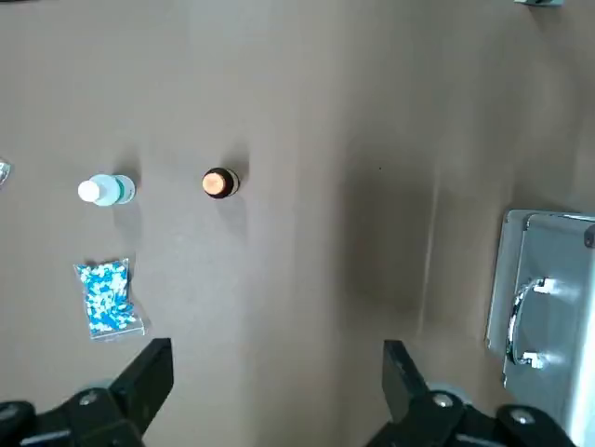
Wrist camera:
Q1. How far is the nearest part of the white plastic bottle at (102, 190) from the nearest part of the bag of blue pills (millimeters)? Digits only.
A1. 99

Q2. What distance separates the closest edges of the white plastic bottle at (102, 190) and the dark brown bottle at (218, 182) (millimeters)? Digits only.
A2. 136

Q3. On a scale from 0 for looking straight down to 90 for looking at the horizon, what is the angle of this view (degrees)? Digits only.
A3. 6

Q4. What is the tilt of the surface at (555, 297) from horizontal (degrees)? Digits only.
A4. 80

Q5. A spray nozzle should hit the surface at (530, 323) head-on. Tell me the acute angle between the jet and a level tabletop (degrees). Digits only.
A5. 86

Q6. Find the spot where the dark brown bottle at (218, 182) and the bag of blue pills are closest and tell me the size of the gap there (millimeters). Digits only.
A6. 200

